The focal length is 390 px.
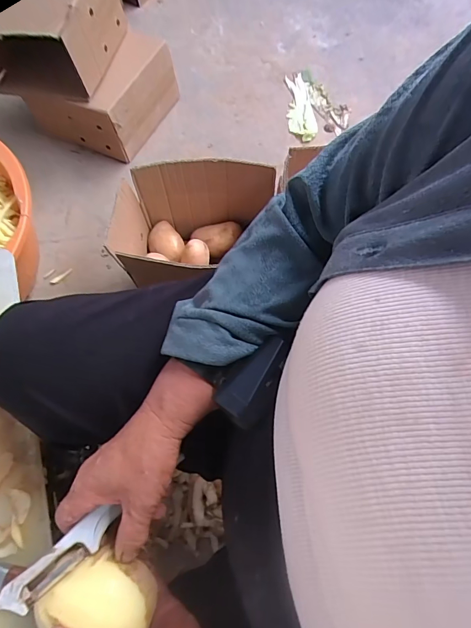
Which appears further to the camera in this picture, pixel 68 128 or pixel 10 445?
pixel 68 128

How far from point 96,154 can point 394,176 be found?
38.35 inches

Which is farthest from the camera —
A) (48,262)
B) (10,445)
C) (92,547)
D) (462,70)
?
(48,262)

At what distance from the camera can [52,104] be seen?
0.91m

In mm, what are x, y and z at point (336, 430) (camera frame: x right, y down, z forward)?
(43, 49, 166)

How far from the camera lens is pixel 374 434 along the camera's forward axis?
0.15 meters

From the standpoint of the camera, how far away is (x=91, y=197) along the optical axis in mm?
965

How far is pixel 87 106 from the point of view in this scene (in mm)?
869

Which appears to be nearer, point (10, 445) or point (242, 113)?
point (10, 445)

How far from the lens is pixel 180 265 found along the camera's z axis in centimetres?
59.3

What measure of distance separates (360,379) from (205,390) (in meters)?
0.17

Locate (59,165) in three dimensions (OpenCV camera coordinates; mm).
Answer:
(-458, -387, 1015)

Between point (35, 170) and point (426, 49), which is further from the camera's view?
point (426, 49)

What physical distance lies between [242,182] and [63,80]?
488mm

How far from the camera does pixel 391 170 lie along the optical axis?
0.750 feet

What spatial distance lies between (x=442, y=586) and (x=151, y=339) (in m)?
0.28

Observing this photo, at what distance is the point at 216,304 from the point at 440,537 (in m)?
0.21

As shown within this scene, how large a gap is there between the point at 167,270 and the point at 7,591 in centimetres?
42.0

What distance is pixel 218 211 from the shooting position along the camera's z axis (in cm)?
76.7

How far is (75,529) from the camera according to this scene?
0.31 m

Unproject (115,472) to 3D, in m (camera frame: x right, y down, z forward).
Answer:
(-0.091, 0.120, 0.296)

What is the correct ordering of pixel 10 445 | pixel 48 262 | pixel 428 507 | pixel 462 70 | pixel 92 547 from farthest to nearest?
pixel 48 262, pixel 10 445, pixel 92 547, pixel 462 70, pixel 428 507

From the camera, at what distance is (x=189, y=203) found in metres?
0.75
